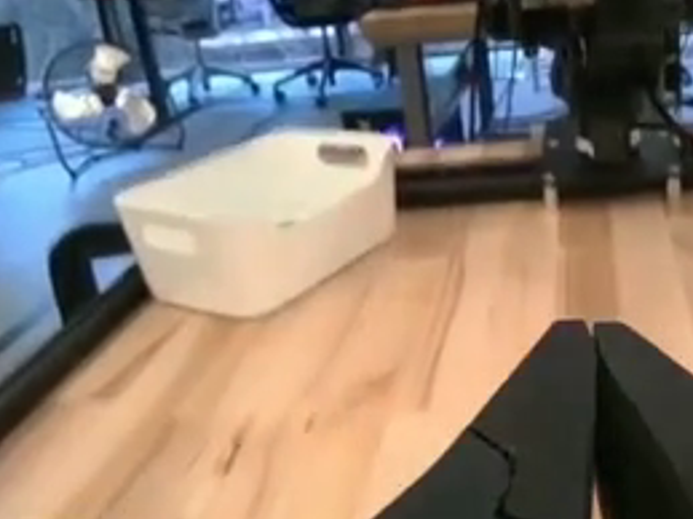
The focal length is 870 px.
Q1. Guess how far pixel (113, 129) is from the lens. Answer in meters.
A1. about 4.171m

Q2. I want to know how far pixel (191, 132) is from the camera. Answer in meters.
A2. about 4.187m

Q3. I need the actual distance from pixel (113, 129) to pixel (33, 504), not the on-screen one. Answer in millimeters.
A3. about 3854mm

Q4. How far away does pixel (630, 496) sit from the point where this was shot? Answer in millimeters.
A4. about 81mm

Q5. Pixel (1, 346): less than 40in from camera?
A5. no

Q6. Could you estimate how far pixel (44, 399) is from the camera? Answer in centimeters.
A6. about 59.0cm

